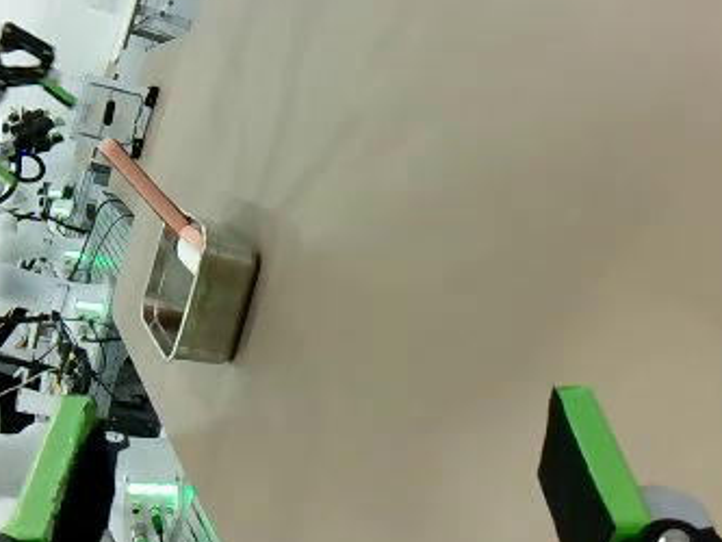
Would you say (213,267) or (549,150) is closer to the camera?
(549,150)

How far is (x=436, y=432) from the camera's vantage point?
1.317 ft

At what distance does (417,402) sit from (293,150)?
1.073ft

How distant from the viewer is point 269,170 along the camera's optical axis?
725 millimetres

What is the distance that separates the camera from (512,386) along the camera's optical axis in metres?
0.357

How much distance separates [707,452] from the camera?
0.255 metres

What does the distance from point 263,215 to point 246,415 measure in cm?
18.5

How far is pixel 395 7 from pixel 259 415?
1.091 feet

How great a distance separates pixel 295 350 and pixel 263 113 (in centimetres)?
30.4

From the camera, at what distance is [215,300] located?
26.05 inches

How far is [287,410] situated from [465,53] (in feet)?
0.925

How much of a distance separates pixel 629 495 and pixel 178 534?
1.131 m

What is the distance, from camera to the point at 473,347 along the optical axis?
391mm

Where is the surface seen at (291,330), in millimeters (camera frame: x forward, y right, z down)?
(592, -52, 45)

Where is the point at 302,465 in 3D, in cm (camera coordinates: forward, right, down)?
(52.4, -3.9, 13.2)

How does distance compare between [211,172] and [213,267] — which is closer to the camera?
[213,267]

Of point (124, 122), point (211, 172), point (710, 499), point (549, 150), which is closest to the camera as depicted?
point (710, 499)

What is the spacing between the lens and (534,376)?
1.138 feet

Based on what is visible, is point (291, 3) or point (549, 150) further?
point (291, 3)

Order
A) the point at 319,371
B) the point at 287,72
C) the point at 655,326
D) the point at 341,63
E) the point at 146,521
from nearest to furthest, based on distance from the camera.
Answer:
the point at 655,326 < the point at 319,371 < the point at 341,63 < the point at 287,72 < the point at 146,521

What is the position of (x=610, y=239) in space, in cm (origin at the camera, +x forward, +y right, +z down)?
(32.3, 10.6, -1.2)

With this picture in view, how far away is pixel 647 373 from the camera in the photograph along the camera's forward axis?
0.943 feet

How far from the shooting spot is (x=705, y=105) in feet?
0.942
